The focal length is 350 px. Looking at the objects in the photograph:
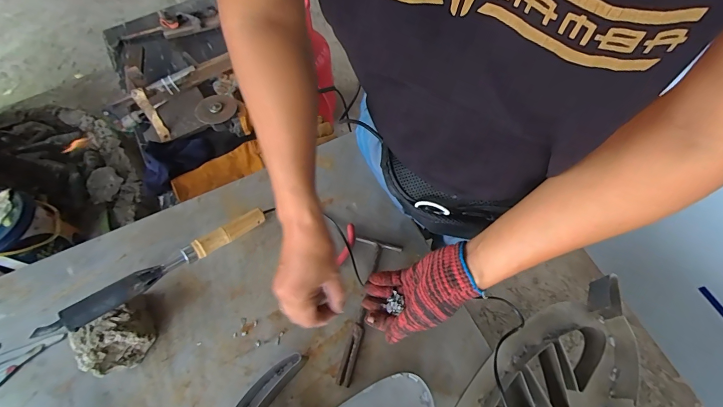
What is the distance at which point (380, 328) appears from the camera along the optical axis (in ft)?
1.541

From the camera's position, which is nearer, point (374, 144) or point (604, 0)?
point (604, 0)

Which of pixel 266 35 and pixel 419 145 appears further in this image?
pixel 419 145

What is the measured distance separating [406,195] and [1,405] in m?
0.642

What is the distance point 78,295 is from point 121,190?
0.998 m

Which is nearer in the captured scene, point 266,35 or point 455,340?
point 266,35

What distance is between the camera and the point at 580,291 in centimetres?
128.3

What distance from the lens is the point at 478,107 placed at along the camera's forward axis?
0.276m

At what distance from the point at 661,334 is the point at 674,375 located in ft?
0.682

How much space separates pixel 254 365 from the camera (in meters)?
0.516

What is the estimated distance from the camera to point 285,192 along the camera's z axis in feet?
1.322

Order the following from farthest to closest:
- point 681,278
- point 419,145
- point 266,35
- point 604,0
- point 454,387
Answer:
point 681,278 > point 454,387 > point 419,145 > point 266,35 > point 604,0

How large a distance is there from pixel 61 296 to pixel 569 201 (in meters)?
0.725

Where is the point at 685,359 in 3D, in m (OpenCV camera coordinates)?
(0.983, 0.473, 1.066)

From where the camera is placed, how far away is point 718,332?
100.8cm

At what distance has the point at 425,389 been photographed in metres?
0.496

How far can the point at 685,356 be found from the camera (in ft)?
3.497

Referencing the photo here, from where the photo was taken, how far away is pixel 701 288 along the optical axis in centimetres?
102.4

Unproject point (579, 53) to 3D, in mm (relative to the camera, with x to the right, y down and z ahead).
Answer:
(122, -84, 196)

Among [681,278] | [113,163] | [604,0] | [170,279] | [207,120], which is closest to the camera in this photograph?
[604,0]

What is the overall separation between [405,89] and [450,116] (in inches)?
1.83

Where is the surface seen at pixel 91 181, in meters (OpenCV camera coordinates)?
(-1.065, -0.086, 1.383)

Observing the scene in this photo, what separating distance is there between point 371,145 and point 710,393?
4.217 ft
